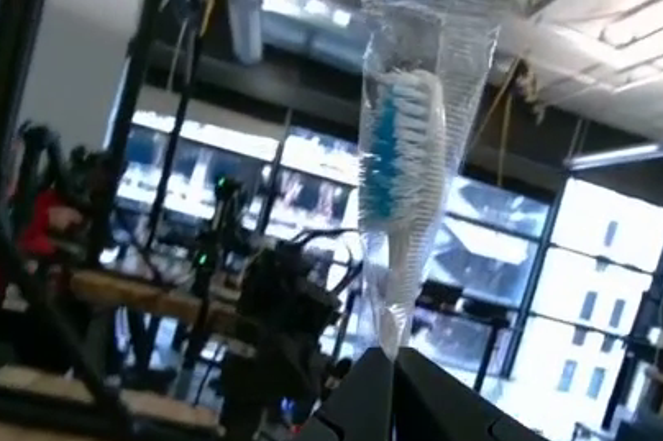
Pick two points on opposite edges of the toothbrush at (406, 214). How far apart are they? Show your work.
Physical size ≈ 1.6 cm
Edges: (359, 213), (436, 215)
Apparent size = √((436 - 359)² + (215 - 213)²) = 77 px
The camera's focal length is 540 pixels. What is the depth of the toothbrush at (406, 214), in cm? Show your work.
Distance = focal length · physical size / apparent size = 540 · 1.6 / 77 = 11.2 cm
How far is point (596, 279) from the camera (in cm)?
498.6
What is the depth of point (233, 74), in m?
4.20
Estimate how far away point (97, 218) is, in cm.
189.3
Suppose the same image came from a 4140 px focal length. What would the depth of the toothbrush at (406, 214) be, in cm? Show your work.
Distance = focal length · physical size / apparent size = 4140 · 1.6 / 77 = 86.0 cm
